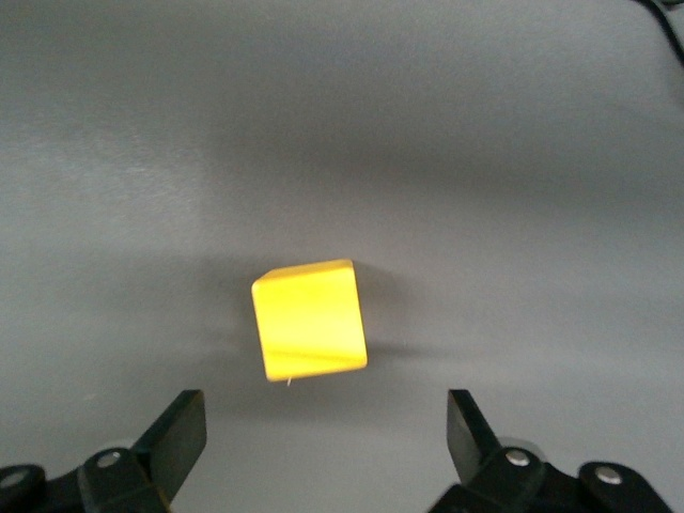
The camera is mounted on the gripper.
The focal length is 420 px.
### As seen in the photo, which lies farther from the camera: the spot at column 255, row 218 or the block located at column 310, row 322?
The spot at column 255, row 218.

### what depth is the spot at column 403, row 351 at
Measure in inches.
9.9 inches.

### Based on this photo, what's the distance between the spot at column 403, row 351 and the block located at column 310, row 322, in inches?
3.1 inches.

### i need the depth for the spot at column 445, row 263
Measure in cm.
24.9 centimeters.

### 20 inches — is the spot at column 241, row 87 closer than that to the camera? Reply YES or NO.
YES.

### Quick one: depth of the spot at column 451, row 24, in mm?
239 millimeters.

